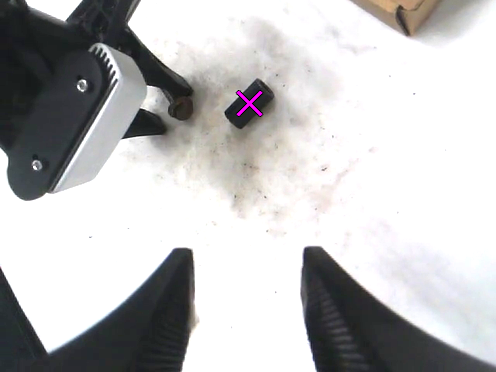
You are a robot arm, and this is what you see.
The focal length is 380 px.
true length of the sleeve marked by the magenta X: 3.6cm.
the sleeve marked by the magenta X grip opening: 1.8cm.
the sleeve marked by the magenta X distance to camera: 26.2cm.
